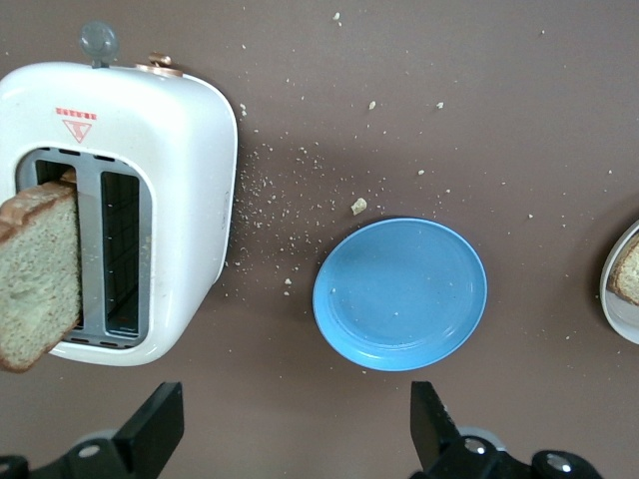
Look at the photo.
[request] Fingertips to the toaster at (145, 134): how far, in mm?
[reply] 181 millimetres
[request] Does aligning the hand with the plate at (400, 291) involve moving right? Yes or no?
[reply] yes
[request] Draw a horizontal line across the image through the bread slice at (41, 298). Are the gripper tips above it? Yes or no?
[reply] no
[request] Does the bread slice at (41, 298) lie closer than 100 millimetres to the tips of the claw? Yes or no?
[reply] no
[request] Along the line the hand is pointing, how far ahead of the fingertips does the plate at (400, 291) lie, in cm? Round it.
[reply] 29 centimetres
